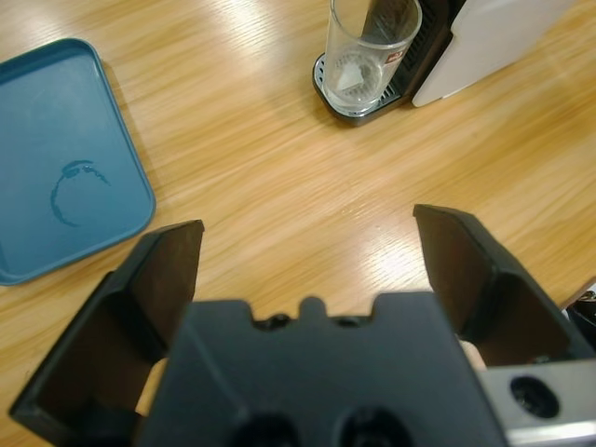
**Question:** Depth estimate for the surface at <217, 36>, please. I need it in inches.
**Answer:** 12.5 inches

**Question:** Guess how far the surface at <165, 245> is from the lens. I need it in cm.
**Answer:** 9.2 centimeters

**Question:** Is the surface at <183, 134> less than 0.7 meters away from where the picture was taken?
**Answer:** Yes

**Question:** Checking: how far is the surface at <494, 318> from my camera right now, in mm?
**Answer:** 78 millimeters

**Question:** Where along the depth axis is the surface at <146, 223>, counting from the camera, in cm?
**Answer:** 27.0 centimeters

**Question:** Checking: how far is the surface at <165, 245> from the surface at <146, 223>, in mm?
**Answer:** 210 millimeters

